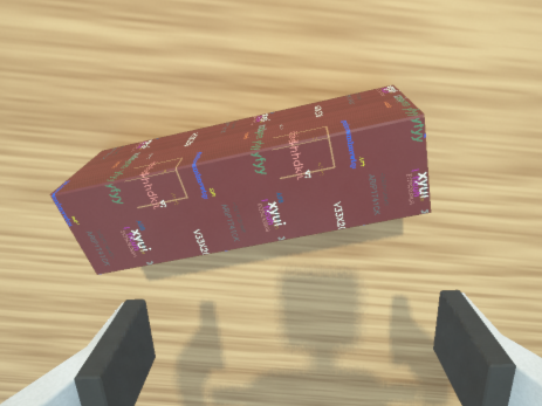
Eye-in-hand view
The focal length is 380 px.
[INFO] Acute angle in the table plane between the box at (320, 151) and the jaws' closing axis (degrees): 12 deg
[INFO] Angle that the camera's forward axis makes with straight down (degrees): 30 deg
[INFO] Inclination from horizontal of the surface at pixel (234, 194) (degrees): 0 deg
